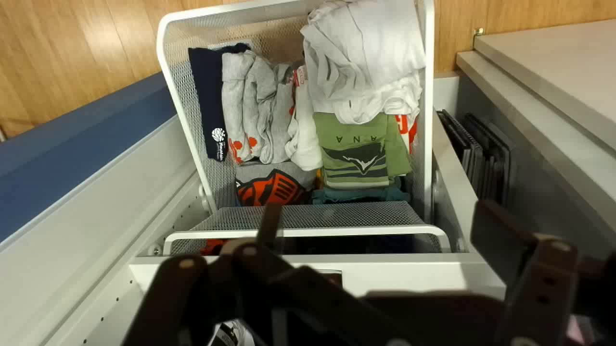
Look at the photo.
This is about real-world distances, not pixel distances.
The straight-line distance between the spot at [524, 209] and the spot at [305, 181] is 52.1 cm.
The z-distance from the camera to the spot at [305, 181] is 73.7 cm.
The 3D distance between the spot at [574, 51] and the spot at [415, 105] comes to 48.2 cm.
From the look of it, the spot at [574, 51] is 79.1 cm from the camera.
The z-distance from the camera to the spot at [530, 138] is 61.5 cm.
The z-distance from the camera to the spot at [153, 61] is 130.9 cm.
